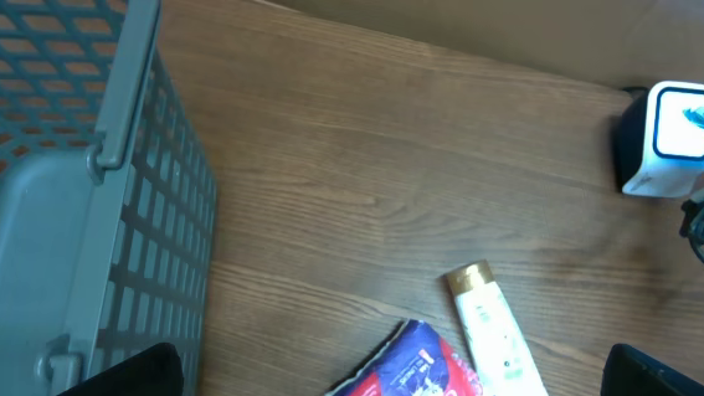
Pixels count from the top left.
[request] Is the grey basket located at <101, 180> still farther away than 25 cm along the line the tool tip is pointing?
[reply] no
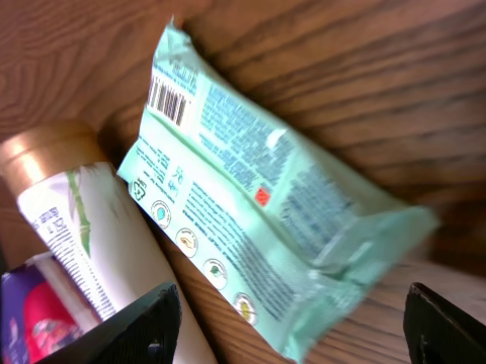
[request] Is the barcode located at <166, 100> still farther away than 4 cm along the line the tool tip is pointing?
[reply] yes
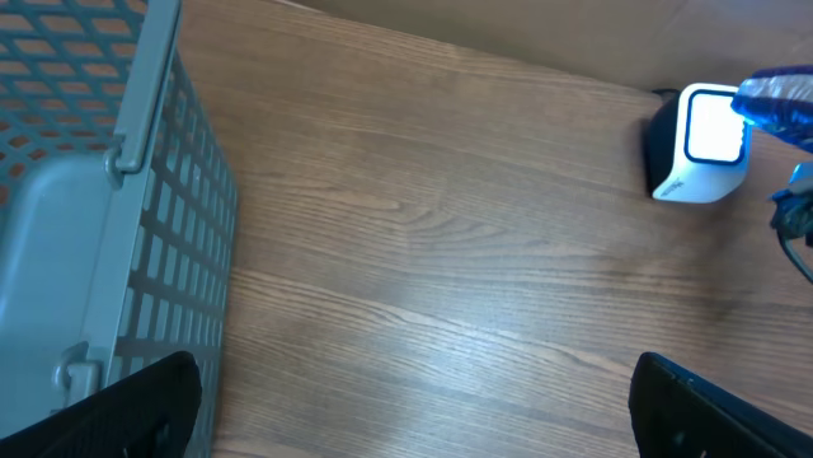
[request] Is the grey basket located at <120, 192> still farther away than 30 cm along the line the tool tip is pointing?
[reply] no
